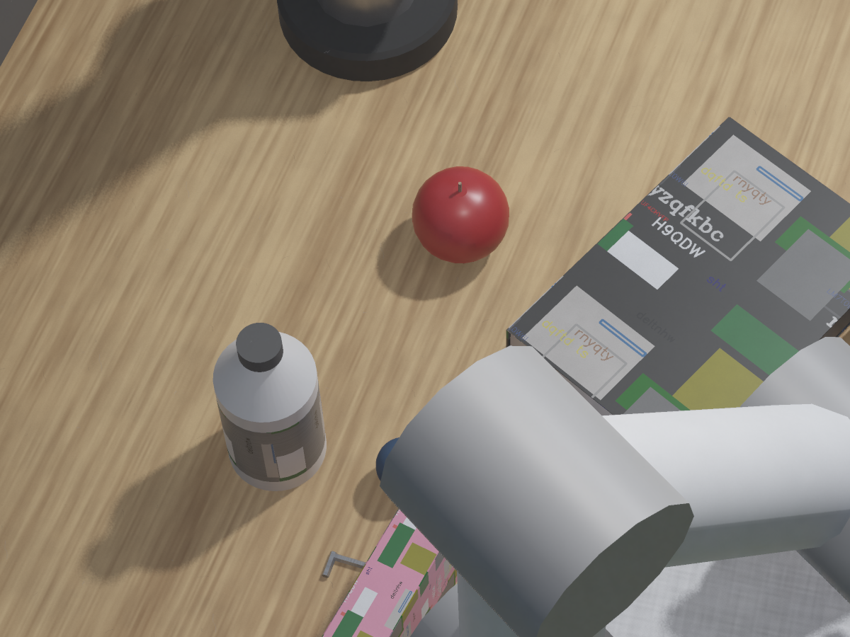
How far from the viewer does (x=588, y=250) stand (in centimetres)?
178.1

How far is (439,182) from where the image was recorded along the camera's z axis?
1739 millimetres

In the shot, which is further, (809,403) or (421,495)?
(809,403)

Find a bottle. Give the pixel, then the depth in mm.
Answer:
(270,408), 1594 mm

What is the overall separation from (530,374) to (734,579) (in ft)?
1.705

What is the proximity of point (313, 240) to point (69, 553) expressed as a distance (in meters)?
0.299

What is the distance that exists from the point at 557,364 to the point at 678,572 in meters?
0.168

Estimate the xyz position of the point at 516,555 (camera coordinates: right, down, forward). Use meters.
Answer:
(0.043, 0.112, 1.139)

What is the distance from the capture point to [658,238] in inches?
68.62

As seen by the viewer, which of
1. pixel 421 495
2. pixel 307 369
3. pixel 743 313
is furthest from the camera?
pixel 743 313

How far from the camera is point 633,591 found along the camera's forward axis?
120.5cm

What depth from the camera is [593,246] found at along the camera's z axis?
1742 millimetres

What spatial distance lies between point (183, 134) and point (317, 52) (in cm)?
12.0

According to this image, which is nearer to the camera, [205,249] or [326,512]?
[326,512]

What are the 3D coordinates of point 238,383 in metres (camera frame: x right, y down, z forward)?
(-0.123, 0.043, 1.592)

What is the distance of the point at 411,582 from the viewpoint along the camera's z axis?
1.554 m

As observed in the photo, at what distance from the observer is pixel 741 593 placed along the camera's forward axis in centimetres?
164.4

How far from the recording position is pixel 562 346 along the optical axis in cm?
170.2
